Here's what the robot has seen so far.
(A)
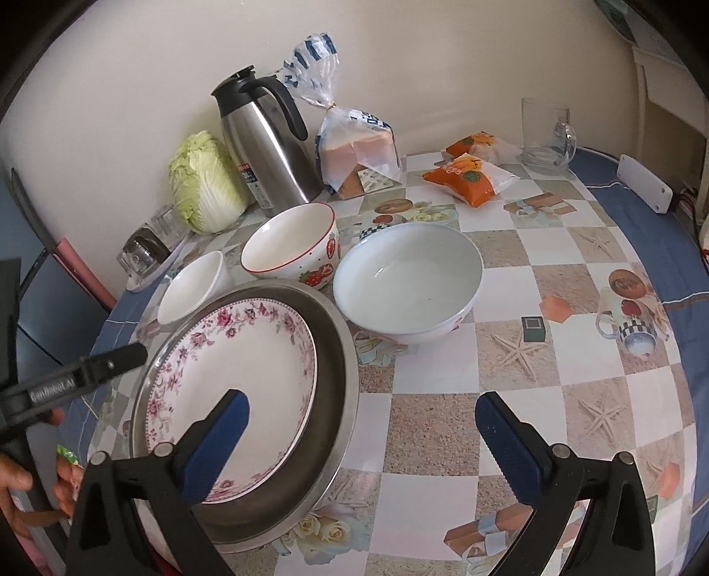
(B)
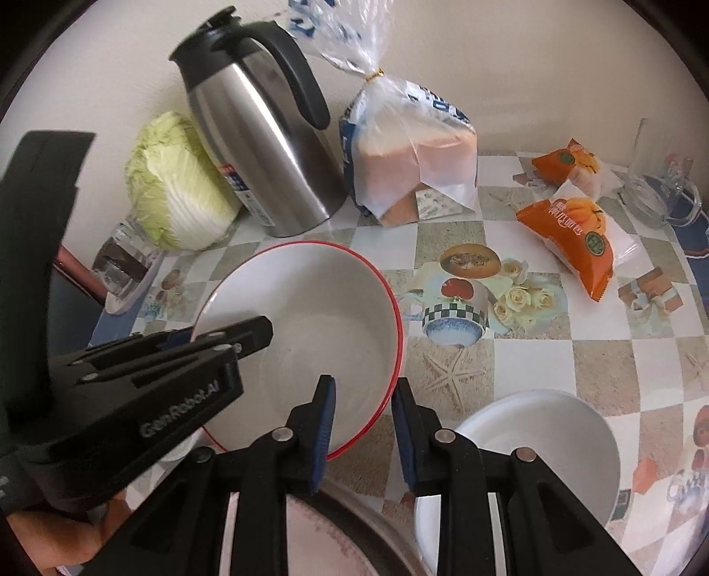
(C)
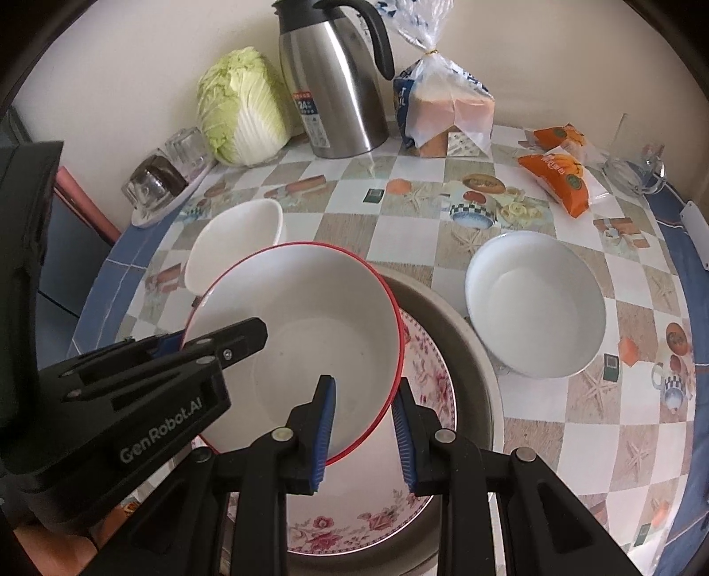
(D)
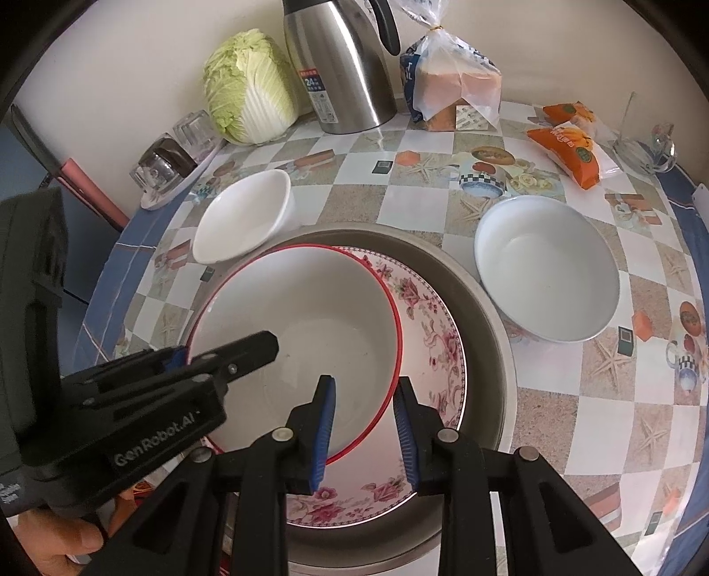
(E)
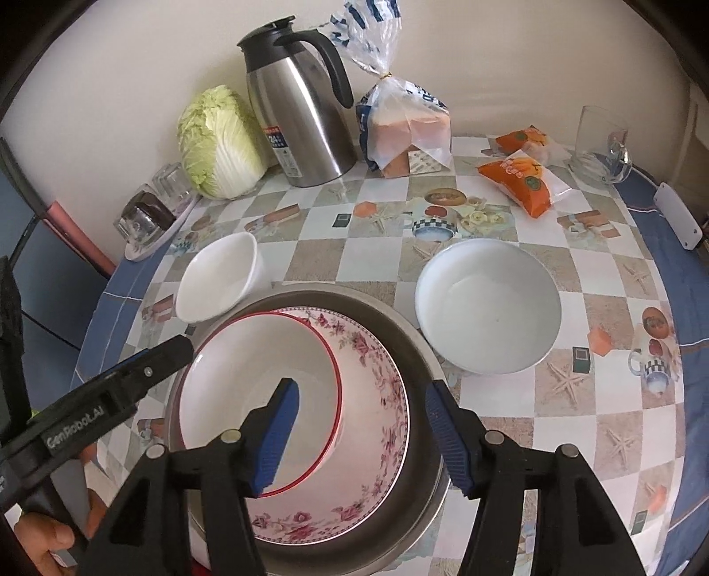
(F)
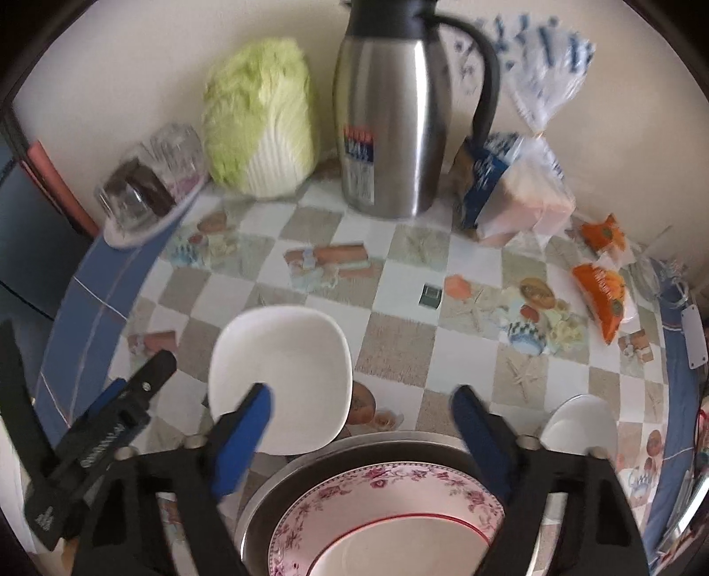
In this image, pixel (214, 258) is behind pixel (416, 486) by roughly 0.13m.
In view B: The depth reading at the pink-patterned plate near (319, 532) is 0.12m.
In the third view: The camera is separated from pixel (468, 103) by 0.22m.
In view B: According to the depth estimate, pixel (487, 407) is 0.12m from the camera.
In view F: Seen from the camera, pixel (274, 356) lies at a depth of 0.22m.
